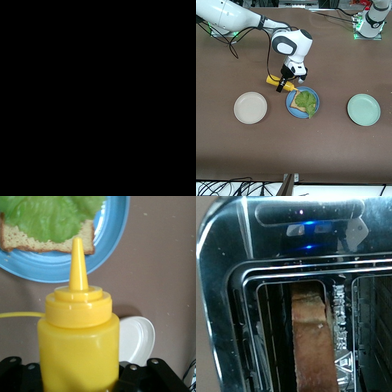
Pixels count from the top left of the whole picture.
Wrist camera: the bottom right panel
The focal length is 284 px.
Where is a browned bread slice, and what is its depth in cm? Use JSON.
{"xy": [317, 374], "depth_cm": 12.8}
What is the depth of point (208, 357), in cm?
36.0
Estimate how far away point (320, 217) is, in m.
0.138
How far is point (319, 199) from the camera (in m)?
0.136
